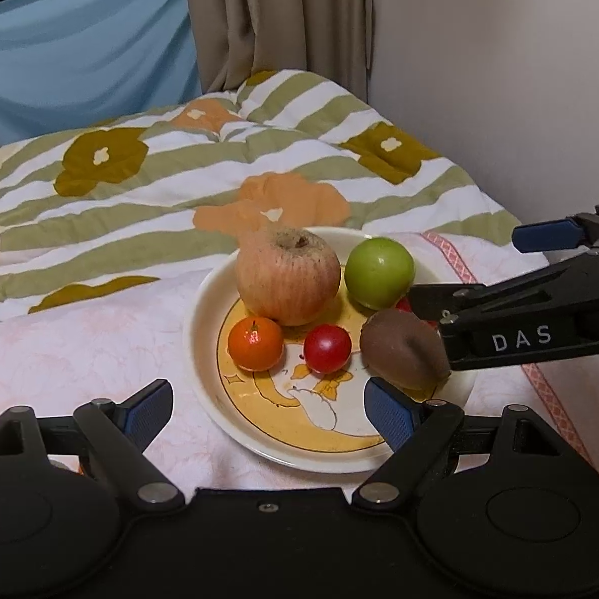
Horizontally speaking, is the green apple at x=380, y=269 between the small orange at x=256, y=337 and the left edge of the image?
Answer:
no
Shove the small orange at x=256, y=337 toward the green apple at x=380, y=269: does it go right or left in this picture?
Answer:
right
